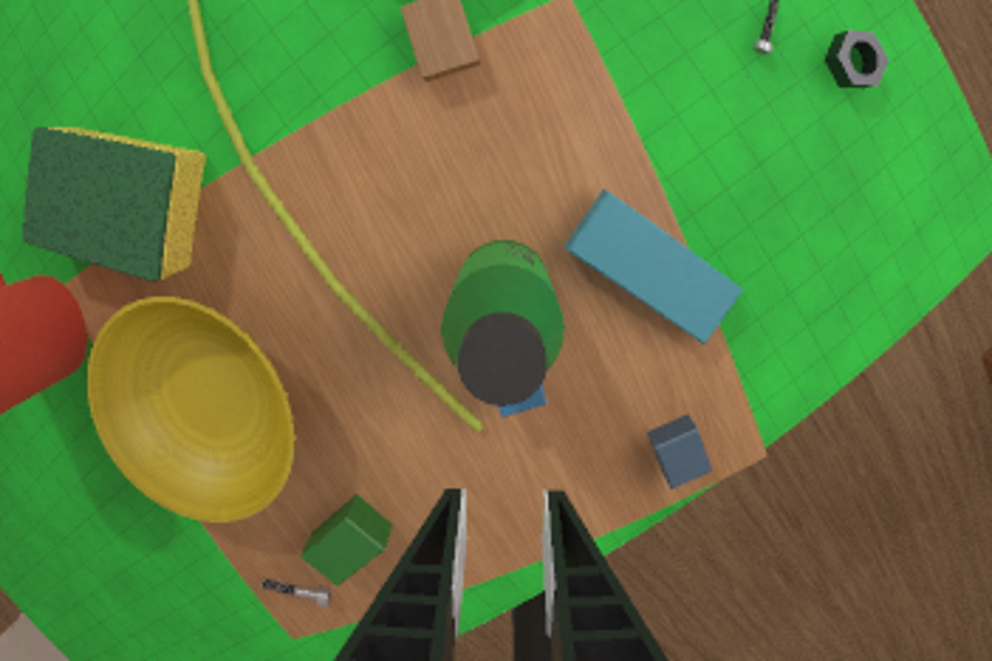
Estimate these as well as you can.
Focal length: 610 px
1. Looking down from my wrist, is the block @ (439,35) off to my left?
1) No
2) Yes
2
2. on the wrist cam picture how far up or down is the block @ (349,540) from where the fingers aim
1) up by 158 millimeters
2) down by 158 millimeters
2
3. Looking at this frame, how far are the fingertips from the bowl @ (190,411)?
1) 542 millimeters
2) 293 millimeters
2
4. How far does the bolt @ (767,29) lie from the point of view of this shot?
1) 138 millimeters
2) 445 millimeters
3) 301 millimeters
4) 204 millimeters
3
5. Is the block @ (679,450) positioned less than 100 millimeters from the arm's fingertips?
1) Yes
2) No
2
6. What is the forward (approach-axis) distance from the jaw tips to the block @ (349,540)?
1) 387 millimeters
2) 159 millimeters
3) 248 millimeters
2
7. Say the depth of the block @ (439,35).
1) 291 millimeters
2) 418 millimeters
1
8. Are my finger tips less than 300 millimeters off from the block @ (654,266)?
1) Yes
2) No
1
